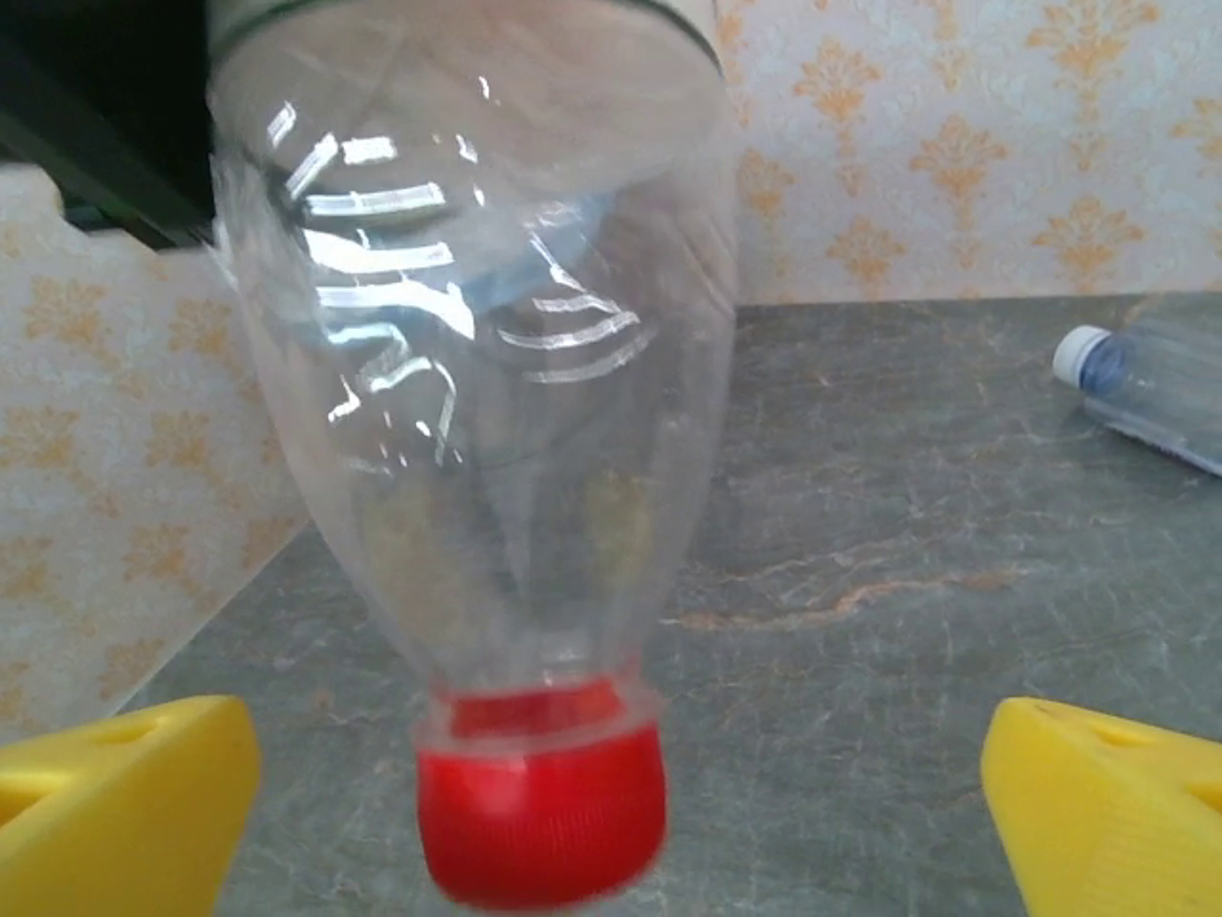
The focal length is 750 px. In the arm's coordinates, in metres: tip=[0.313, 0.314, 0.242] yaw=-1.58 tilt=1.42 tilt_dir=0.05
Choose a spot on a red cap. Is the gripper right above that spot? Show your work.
Red cap: at (537, 830)
Going straight down, the gripper lands at: (627, 742)
Offset right in the image ≈ -0.008 m
Offset up in the image ≈ -0.013 m
Image right, in the arm's axes = (cos(yaw), sin(yaw)) = (cos(-1.58), sin(-1.58)) = (-0.009, -1.000)
Image up, in the arm's axes = (-sin(yaw), cos(yaw)) = (1.000, -0.009)
Move = offset right * image right + offset up * image up = -0.008 * (-0.009, -1.000) + (-0.013) * (1.000, -0.009) = (-0.013, 0.008) m
New position = tip + move = (0.313, 0.314) + (-0.013, 0.008) = (0.300, 0.322) m
Length of the move = sqrt((-0.013)^2 + 0.008^2) = 0.015 m
Lined up (within 0.02 m)? 0.015 < 0.02, so yes
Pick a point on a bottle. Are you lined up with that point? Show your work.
Bottle: at (1148, 377)
Going straight down, the gripper lands at: (627, 742)
Offset right in the image ≈ 0.225 m
Offset up in the image ≈ 0.296 m
Image right, in the arm's axes = (cos(yaw), sin(yaw)) = (cos(-1.58), sin(-1.58)) = (-0.009, -1.000)
Image up, in the arm's axes = (-sin(yaw), cos(yaw)) = (1.000, -0.009)
Move = offset right * image right + offset up * image up = 0.225 * (-0.009, -1.000) + 0.296 * (1.000, -0.009) = (0.294, -0.228) m
New position = tip + move = (0.313, 0.314) + (0.294, -0.228) = (0.607, 0.086) m
Length of the move = sqrt(0.294^2 + (-0.228)^2) = 0.372 m
Lined up (within 0.02 m)? 0.372 >= 0.02, so no
